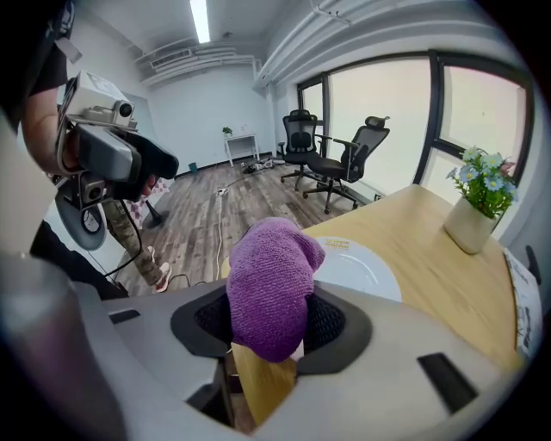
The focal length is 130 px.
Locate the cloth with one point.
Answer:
[270, 281]

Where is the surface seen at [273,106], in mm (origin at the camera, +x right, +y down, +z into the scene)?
(63, -2799, 2752)

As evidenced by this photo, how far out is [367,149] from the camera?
1.109 metres

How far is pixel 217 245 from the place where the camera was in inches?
47.20

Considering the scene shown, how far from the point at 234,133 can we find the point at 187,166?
163.4 cm

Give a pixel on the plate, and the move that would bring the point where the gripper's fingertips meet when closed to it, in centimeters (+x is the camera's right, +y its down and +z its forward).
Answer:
(365, 271), offset (11.9, 1.3, 2.1)

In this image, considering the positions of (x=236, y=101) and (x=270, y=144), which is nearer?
(x=236, y=101)

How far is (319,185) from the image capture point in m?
1.819

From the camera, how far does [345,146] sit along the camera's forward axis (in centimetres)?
100.1

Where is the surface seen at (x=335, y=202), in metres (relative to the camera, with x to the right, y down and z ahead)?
(0.808, -0.162, 1.530)

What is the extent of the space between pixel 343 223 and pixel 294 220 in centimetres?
116.6

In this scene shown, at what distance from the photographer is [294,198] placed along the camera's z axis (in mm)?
1719

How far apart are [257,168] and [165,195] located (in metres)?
2.153

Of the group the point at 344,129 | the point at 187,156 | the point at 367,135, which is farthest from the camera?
the point at 187,156

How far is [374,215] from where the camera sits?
0.210 metres

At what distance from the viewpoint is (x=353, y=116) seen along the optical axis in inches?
56.85

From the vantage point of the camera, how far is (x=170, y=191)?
8.343ft

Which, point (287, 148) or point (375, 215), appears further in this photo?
point (287, 148)

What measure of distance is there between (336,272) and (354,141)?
183.8 centimetres
